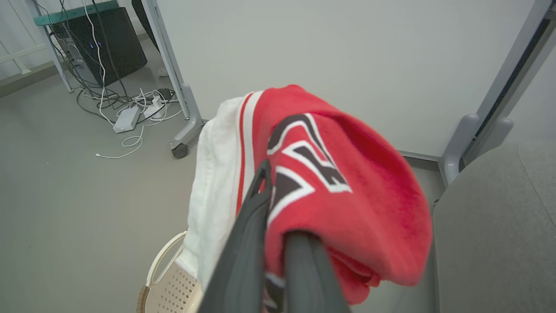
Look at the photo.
* **distance camera to the spot at pixel (x=331, y=67):** 61.4 cm
* **camera depth of the spot at pixel (x=64, y=297):** 51.6 cm
* **the spot at pixel (x=55, y=118) depth estimate:** 125.2 cm
* **the spot at pixel (x=236, y=168) depth:** 13.0 cm
